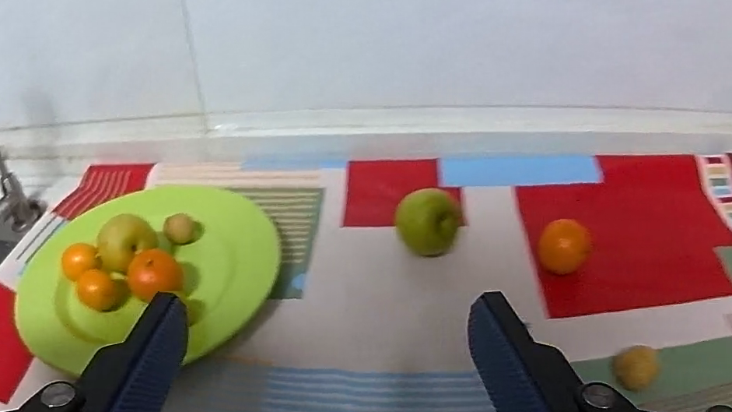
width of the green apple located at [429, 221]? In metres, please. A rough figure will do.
approximately 0.05 m
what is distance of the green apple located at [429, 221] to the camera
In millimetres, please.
approximately 341 mm
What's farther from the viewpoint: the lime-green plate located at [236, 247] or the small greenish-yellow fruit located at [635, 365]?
the lime-green plate
